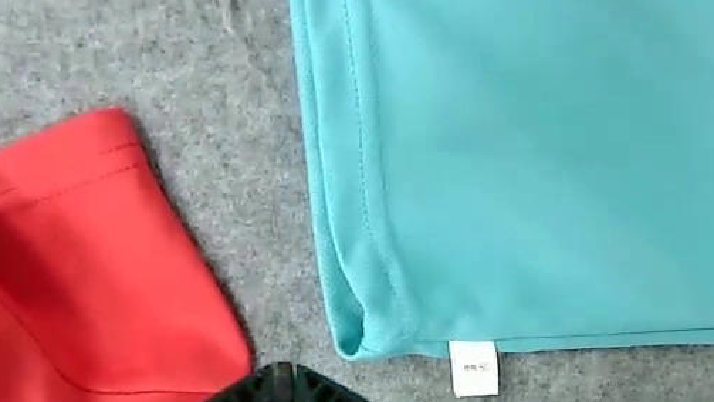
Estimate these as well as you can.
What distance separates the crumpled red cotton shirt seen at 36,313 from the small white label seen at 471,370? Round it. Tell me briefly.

Around 14 cm.

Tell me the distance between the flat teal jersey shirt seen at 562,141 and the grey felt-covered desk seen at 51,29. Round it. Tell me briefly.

It comes to 16 cm.

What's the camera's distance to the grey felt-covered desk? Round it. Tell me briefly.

Somewhere near 20 cm.

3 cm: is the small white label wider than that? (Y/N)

N

